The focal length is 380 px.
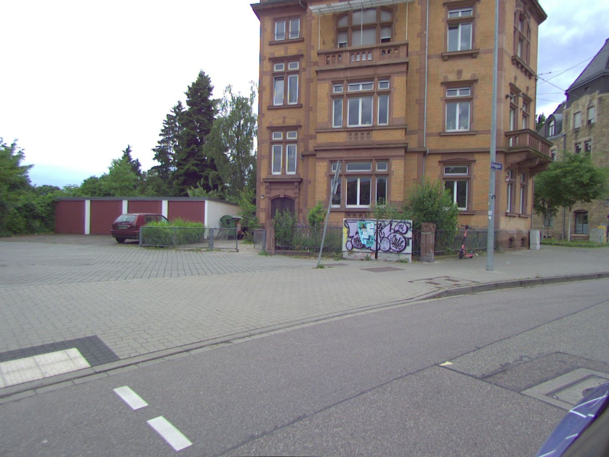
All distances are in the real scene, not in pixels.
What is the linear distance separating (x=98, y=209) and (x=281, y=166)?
12.2 meters

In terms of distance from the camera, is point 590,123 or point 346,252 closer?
point 346,252

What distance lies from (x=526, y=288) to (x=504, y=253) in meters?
8.76

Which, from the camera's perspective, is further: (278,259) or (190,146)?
(190,146)

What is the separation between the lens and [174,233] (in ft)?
54.7

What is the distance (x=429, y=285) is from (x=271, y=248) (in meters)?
7.02

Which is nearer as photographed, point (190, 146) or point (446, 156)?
point (446, 156)

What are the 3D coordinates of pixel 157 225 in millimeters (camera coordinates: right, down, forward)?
(-6544, -141, 16390)

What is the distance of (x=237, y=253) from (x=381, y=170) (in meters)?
7.86

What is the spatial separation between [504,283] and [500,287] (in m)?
0.25

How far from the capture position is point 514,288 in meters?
9.58

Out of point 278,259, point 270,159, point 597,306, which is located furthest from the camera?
point 270,159

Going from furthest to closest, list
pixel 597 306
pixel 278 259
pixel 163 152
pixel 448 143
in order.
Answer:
1. pixel 163 152
2. pixel 448 143
3. pixel 278 259
4. pixel 597 306

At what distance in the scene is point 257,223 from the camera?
19273mm

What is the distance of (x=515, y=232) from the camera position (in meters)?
19.7

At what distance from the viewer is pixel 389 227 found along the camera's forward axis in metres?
13.2

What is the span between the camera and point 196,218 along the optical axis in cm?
2165

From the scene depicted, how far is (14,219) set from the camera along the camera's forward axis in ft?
68.3

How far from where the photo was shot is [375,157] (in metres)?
17.8

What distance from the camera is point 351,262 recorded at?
40.6ft

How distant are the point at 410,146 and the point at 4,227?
73.8ft

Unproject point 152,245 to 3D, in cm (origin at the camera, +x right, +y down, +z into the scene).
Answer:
(-664, 70, 1609)

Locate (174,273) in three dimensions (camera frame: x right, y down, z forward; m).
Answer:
(-3.17, 1.05, 9.01)
